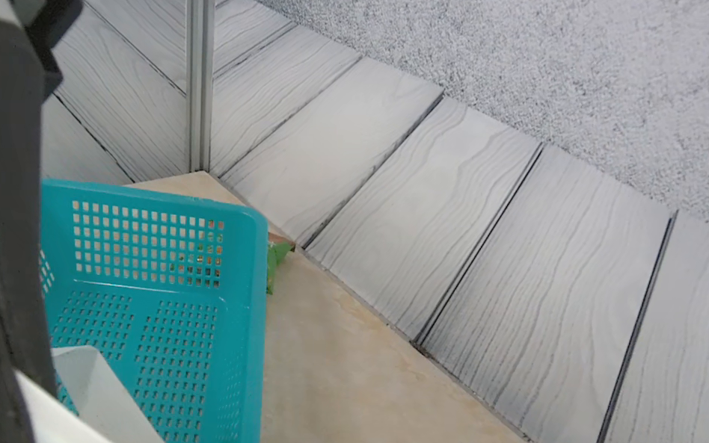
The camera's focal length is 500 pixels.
As for the spot at pixel (511, 220) and the spot at pixel (204, 425), the farther away is the spot at pixel (511, 220).
The distance from the camera to the spot at pixel (291, 222) is 28.3 in.
The depth of the spot at pixel (1, 370) is 3.3 in.
The scene depth at the spot at pixel (400, 227) is 23.4 in.
